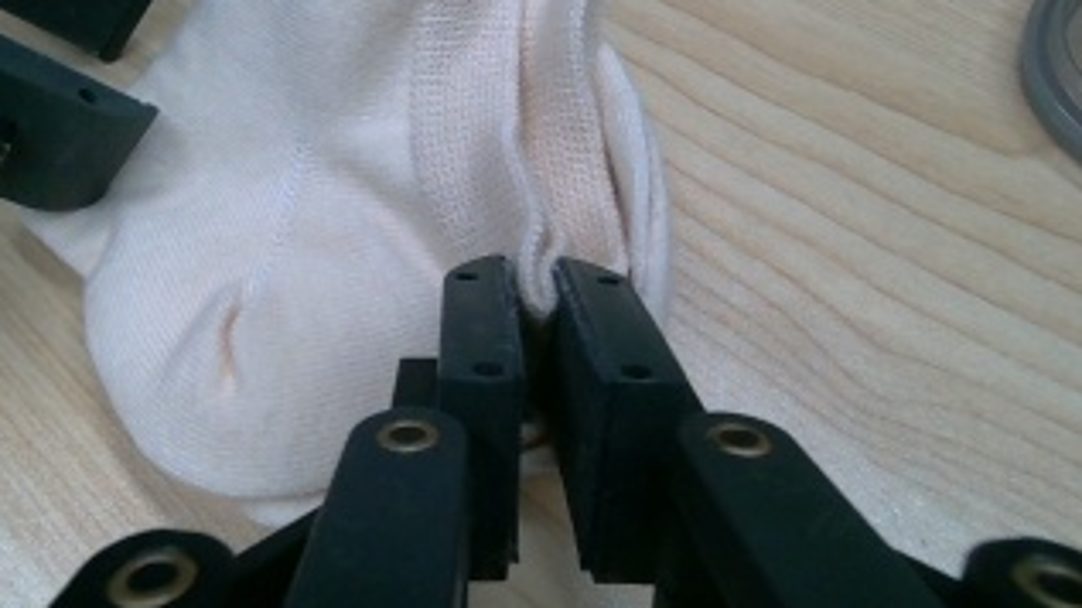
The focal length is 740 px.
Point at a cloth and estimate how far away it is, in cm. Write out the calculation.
Position in the image: (404, 134)
Opposite edges: (87, 309), (600, 24)
Apparent span = √((600 - 87)² + (309 - 24)²) = 587 px
Physical span ≈ 8.3 cm
Depth = focal length · physical span / apparent span = 740 · 8.3 / 587 = 10.5 cm
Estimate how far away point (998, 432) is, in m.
0.114
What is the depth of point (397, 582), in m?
0.050
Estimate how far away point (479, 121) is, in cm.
10.2
